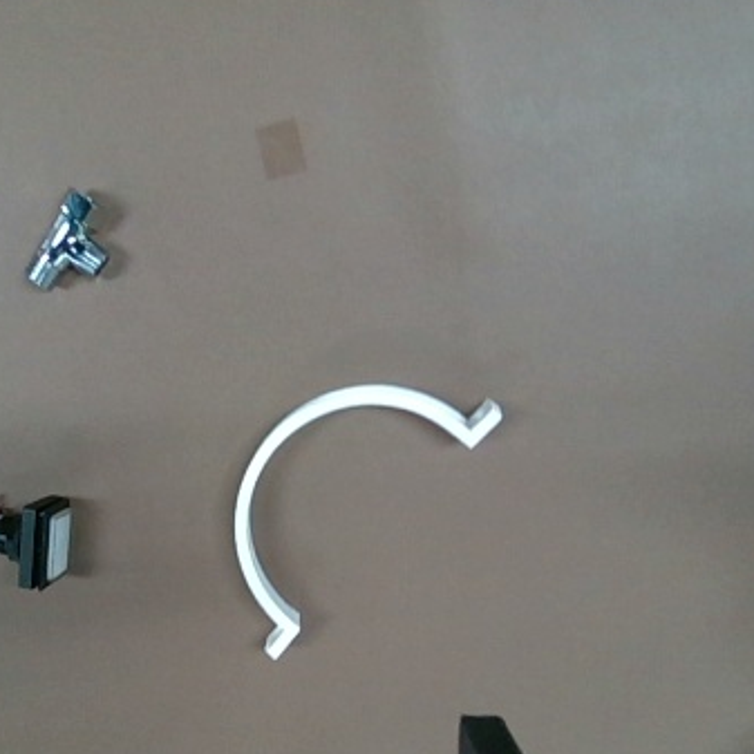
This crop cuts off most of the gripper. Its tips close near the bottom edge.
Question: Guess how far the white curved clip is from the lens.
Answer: 486 mm

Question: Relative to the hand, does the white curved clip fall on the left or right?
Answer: right

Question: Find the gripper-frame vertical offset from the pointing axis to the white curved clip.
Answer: up 24 mm

